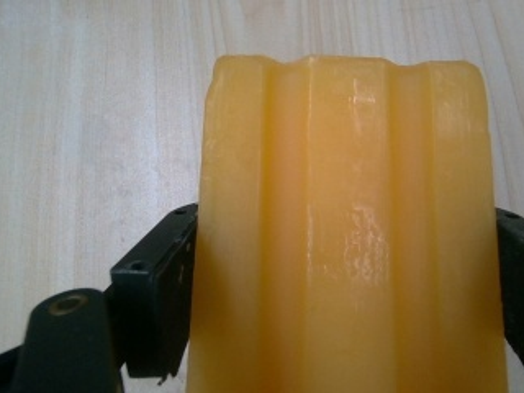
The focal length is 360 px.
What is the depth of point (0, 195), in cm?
17.2
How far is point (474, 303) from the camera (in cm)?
7.4
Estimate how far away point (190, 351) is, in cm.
7.4
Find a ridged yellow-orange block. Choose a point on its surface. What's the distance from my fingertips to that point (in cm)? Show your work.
Where the fingertips would meet: pixel (332, 217), depth ≈ 11.2 cm
Ridged yellow-orange block: pixel (346, 284), depth ≈ 7.3 cm
Ahead = object depth - fingertip depth = 7.3 - 11.2 = -3.9 cm
Right of the fingertips ≈ 0.0 cm
Down from the fingertips ≈ 1.1 cm
Distance = √(ahead² + right² + down²) = √((-3.9)² + 0.0² + 1.1²) = 4.1 cm
